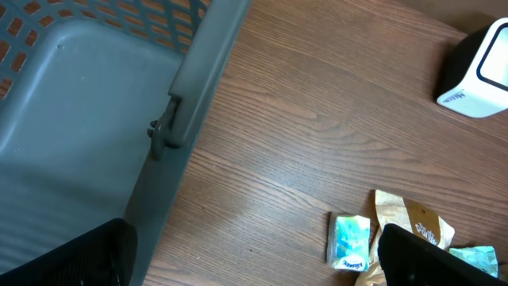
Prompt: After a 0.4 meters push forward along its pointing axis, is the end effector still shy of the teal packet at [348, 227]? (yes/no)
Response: no

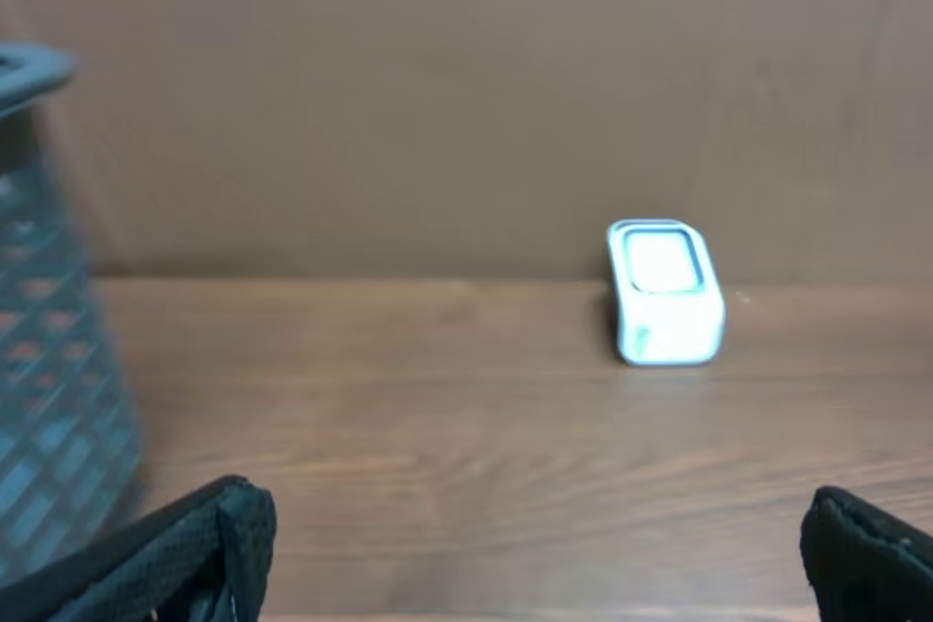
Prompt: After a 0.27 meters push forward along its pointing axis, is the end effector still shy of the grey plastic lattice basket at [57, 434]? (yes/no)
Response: no

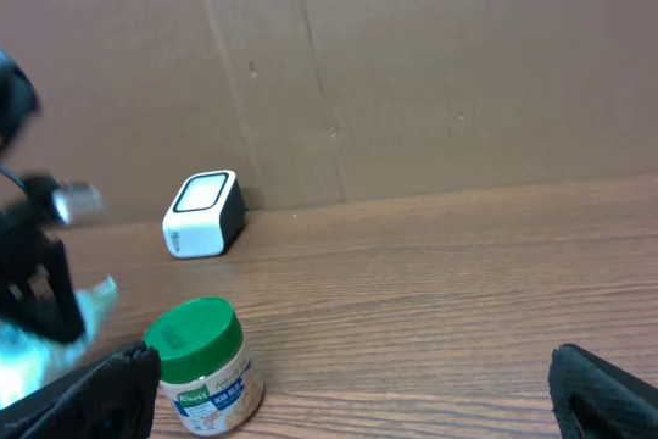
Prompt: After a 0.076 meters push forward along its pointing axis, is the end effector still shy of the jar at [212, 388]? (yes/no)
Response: yes

